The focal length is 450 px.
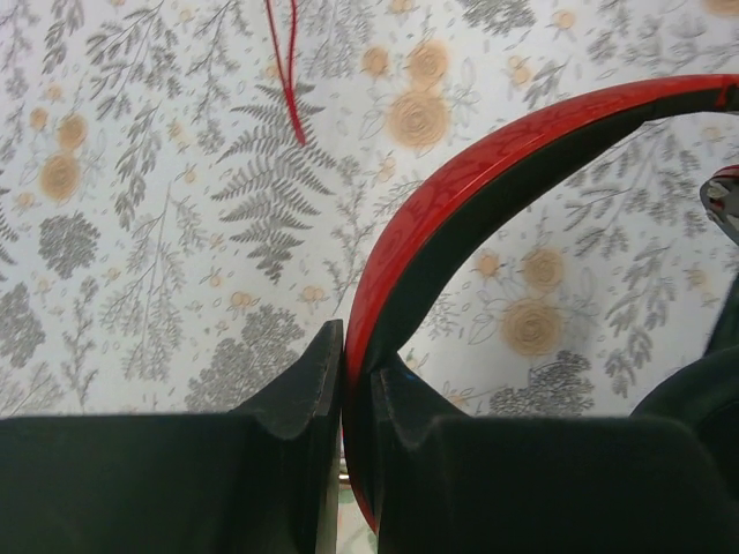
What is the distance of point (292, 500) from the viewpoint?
0.056 m

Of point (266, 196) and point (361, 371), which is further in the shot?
point (266, 196)

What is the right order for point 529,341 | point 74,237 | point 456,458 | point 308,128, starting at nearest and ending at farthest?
1. point 456,458
2. point 529,341
3. point 308,128
4. point 74,237

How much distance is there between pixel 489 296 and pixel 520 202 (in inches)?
9.05

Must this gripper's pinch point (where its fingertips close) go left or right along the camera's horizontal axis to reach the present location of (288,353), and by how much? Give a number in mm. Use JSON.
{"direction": "left", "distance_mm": 55}

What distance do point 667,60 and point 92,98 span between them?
0.449 m

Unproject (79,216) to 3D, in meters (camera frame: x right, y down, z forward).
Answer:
(-0.246, -0.057, 0.391)

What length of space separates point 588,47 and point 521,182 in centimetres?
28.3

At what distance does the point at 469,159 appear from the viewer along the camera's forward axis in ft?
0.357

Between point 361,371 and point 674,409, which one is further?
point 674,409

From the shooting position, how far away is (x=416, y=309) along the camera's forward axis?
108 mm

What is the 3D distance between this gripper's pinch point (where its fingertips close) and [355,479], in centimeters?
4.8

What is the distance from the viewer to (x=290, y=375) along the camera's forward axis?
99 millimetres

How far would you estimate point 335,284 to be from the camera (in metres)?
0.346

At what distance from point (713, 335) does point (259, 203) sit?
13.15 inches

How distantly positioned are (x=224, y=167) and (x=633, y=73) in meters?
0.307

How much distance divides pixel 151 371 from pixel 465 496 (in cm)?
39.4

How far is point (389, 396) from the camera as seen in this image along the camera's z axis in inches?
3.44

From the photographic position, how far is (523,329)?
319mm

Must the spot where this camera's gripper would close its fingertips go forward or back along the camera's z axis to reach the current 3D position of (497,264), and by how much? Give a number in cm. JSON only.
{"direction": "forward", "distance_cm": 17.4}

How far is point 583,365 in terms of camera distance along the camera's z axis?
12.26 inches

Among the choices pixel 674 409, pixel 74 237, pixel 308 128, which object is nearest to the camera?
pixel 674 409

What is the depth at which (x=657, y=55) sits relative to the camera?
0.996 ft

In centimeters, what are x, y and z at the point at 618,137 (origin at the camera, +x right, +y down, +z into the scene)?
(5.8, -3.2, 10.1)

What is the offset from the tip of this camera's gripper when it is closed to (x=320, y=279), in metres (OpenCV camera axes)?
(-0.029, -0.019, 0.199)

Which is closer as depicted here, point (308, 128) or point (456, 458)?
point (456, 458)

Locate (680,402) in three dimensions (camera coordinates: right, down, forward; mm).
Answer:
(114, 43, 159)
